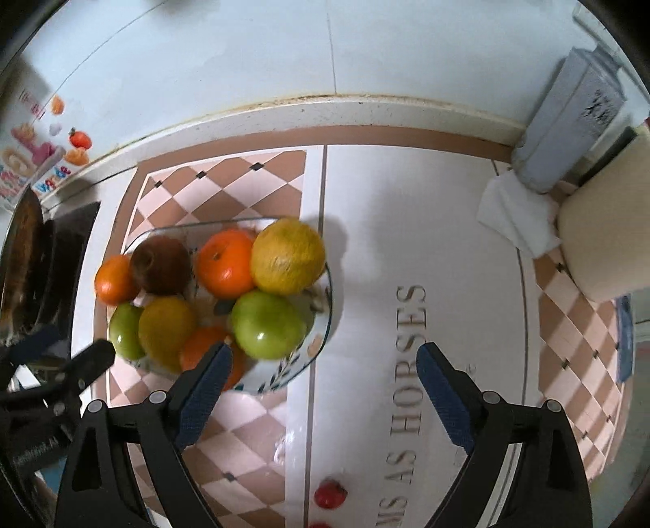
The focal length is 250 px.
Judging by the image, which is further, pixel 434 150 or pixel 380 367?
pixel 434 150

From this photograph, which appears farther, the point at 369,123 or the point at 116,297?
the point at 369,123

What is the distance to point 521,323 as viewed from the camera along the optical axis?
20.0 centimetres

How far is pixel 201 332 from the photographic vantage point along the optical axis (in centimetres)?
17.2

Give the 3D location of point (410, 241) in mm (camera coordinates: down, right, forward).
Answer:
(-34, 86, 236)

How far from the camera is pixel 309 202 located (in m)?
0.258

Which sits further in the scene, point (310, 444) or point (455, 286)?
point (455, 286)

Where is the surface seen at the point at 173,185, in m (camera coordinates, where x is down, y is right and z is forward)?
(-0.127, -0.211, 0.291)

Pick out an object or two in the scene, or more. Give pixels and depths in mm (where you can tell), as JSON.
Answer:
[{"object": "yellow citrus", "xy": [287, 256], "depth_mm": 165}, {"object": "grey carton", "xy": [568, 122]}, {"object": "cream container", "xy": [605, 243]}]

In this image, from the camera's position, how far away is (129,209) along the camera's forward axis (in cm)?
29.4

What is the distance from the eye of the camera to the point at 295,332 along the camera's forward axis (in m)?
0.178

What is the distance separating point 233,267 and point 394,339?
15.1 cm

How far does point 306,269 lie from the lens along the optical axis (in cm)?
17.1

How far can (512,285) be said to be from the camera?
0.212m

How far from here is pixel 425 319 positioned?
0.215 meters

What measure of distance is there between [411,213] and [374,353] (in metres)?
0.145

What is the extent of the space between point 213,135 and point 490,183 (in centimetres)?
36.7

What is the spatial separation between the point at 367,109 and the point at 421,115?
7.1 centimetres
